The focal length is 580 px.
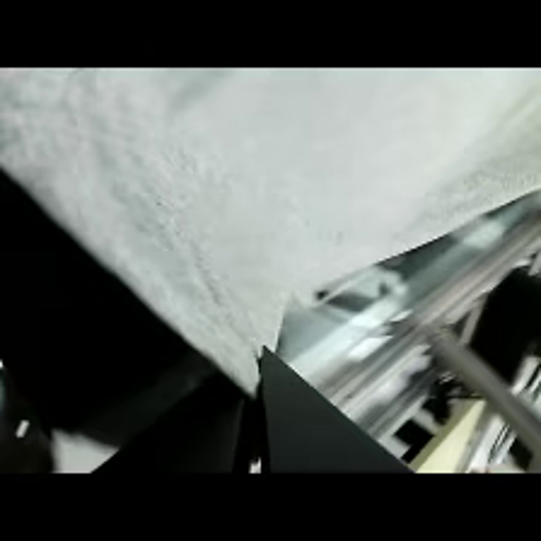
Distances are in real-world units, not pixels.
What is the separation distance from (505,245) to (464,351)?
16.8 centimetres

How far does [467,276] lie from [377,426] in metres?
0.21

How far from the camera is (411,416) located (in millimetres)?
781

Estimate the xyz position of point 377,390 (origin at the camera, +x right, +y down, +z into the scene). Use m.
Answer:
(0.133, 0.116, 0.612)

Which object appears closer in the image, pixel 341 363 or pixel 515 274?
pixel 341 363

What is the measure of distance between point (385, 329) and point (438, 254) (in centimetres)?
9.1

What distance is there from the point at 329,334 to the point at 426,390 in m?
0.36

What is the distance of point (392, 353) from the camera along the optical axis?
0.59 metres

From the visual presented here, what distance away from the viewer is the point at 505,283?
727 mm

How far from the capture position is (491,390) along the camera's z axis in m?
0.58

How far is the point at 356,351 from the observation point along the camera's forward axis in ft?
1.71

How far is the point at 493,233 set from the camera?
652 mm

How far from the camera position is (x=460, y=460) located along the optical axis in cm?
103.3

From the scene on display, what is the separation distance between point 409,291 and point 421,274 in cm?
2.1

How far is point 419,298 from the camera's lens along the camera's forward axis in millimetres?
578

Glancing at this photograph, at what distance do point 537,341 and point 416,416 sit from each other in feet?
0.63

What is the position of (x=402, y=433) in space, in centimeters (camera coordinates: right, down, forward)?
(20.8, 21.4, 80.6)

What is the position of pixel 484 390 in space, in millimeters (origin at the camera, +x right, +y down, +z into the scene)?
(234, 111, 584)

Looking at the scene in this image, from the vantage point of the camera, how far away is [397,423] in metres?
0.73

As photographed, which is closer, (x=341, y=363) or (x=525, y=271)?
(x=341, y=363)
